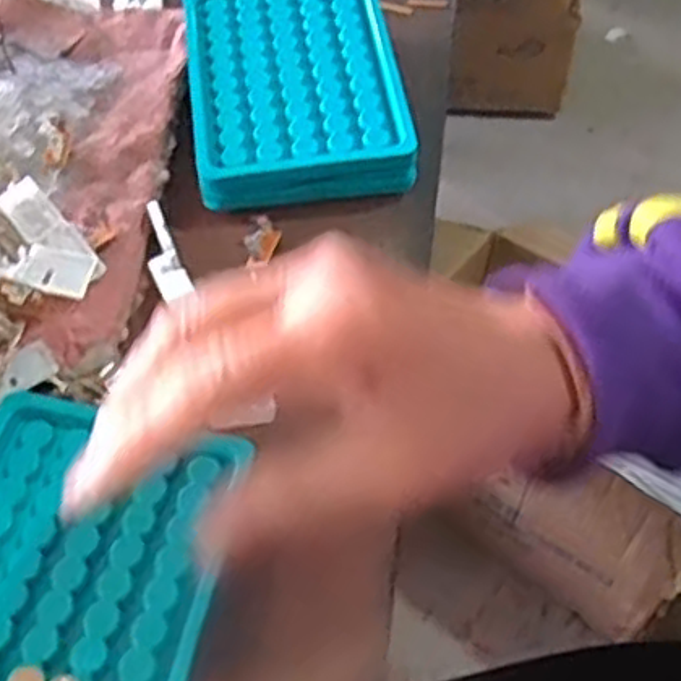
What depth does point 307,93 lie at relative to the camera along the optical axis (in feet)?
1.411

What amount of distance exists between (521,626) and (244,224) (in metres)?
0.785

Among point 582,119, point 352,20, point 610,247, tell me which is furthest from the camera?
point 582,119

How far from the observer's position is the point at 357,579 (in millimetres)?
310

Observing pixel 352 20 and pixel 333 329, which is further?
pixel 352 20

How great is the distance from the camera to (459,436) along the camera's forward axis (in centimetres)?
25.4

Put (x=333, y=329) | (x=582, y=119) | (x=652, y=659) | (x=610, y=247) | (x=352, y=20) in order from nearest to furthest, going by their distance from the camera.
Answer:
(x=333, y=329), (x=610, y=247), (x=352, y=20), (x=652, y=659), (x=582, y=119)

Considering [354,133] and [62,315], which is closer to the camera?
[62,315]

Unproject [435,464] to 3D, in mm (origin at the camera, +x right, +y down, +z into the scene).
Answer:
(25, 32, 252)

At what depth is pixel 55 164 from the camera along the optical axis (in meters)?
0.420

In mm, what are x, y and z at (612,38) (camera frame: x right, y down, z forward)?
(487, -543, 1679)

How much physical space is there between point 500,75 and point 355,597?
129.5 centimetres

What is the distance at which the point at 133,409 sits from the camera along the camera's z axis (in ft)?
0.771

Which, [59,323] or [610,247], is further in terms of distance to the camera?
[59,323]

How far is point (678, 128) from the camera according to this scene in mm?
1591

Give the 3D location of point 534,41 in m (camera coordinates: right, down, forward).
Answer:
(0.293, -0.453, 1.411)

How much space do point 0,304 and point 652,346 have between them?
0.780 feet

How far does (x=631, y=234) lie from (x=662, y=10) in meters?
1.667

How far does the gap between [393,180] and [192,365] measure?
211mm

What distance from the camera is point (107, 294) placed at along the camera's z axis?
38.2 centimetres

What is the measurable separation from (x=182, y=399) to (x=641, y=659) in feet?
1.306

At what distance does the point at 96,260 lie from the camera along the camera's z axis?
1.239ft

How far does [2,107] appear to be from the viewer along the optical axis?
44.2 cm
